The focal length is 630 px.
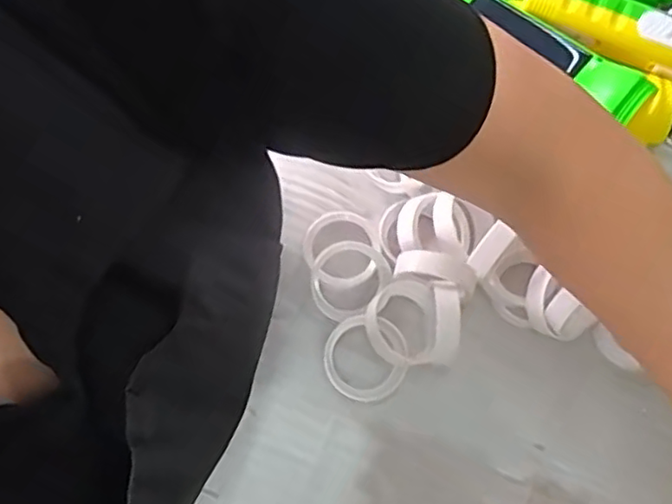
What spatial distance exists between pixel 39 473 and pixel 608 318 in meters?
0.26

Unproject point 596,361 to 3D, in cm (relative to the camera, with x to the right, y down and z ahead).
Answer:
(17.1, 7.2, 40.5)

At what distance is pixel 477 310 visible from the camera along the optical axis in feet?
1.37

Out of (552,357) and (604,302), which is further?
(552,357)

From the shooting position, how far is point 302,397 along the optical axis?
402 mm

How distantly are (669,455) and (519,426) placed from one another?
0.305ft

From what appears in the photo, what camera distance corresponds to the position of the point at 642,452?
1.254 ft

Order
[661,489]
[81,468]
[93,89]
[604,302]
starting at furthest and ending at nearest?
[661,489] > [604,302] > [81,468] > [93,89]

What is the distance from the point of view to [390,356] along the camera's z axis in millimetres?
389

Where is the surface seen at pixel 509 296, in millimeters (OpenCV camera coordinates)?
(112, 29, 398)

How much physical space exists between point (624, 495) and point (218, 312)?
278 millimetres

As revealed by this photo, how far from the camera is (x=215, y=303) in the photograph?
27.1 cm

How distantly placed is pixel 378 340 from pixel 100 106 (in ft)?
0.80

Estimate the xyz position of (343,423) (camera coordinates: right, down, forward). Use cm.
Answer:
(0.5, 11.0, 39.9)

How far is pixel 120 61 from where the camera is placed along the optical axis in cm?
19.0

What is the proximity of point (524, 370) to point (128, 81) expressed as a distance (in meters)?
0.31

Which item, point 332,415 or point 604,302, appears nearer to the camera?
point 604,302

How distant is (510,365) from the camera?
40.9 centimetres

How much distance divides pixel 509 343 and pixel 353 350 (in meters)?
0.10

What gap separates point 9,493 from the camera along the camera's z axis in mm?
229

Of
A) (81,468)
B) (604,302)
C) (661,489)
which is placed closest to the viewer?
(81,468)

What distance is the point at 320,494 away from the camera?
1.257ft

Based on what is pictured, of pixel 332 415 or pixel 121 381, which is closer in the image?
pixel 121 381
